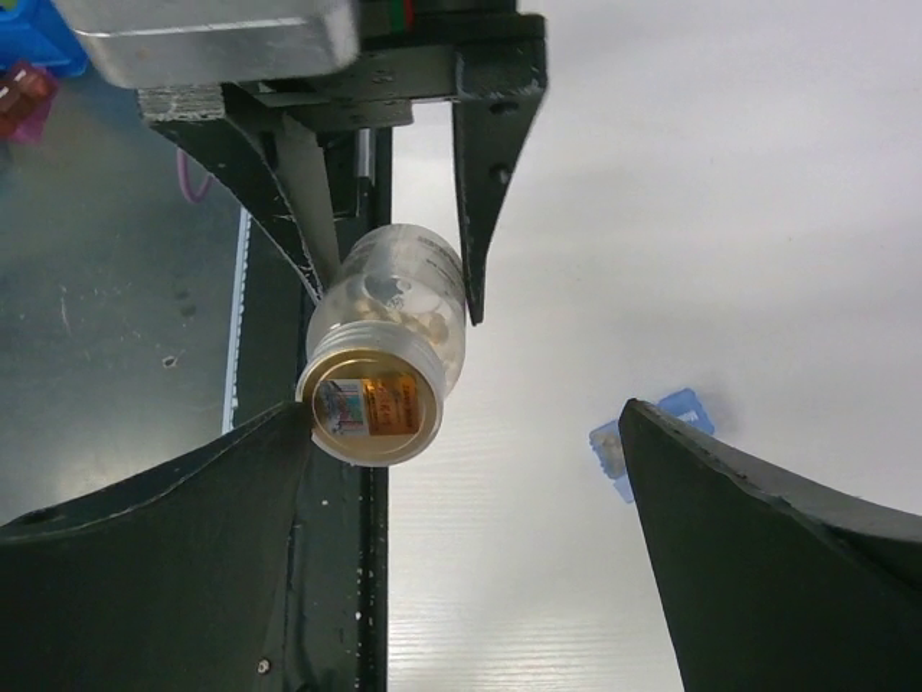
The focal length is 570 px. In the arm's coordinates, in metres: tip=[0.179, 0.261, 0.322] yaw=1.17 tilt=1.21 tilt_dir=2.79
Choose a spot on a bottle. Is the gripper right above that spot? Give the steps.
Bottle: pixel (385, 330)
Where the gripper would land: (517, 493)
Error right in the image: about -0.020 m
Error up in the image: about 0.022 m
Image right, in the arm's axes = (cos(yaw), sin(yaw)) = (cos(1.17), sin(1.17)) = (0.390, 0.921)
Image up, in the arm's axes = (-sin(yaw), cos(yaw)) = (-0.921, 0.390)
Move = error right * image right + error up * image up = -0.020 * (0.390, 0.921) + 0.022 * (-0.921, 0.390) = (-0.028, -0.010) m
Target = tip + move = (0.179, 0.261) + (-0.028, -0.010) = (0.151, 0.251) m
Distance to move = sqrt((-0.028)^2 + (-0.010)^2) = 0.030 m
Lined up (within 0.02 m)? 0.030 >= 0.02, so no
